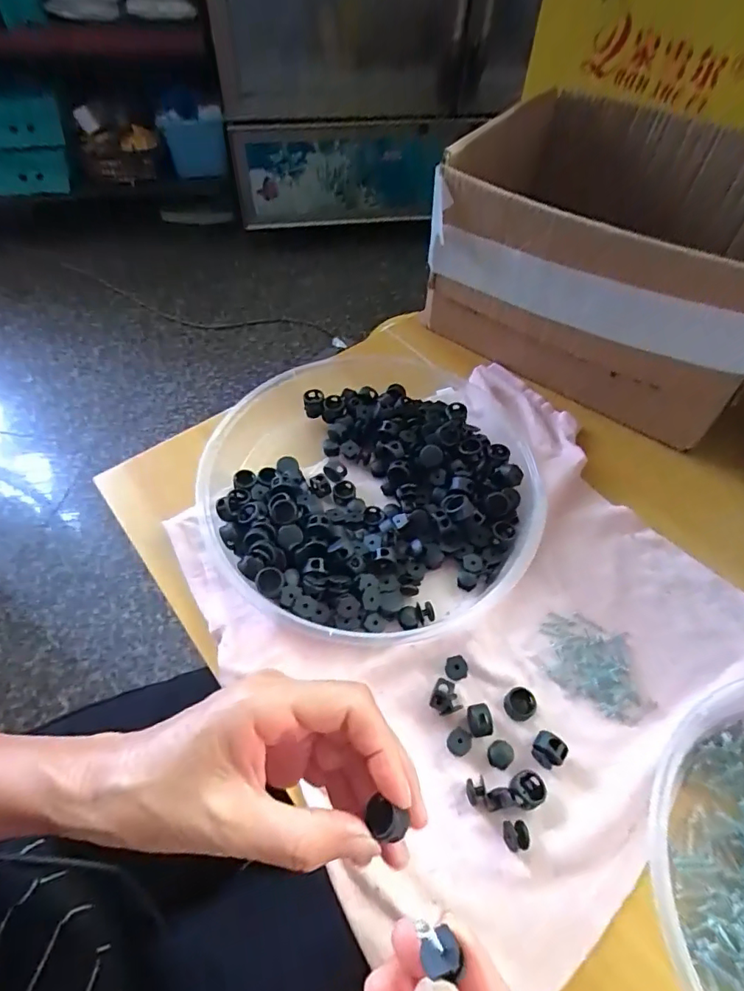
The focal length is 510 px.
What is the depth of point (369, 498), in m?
0.354
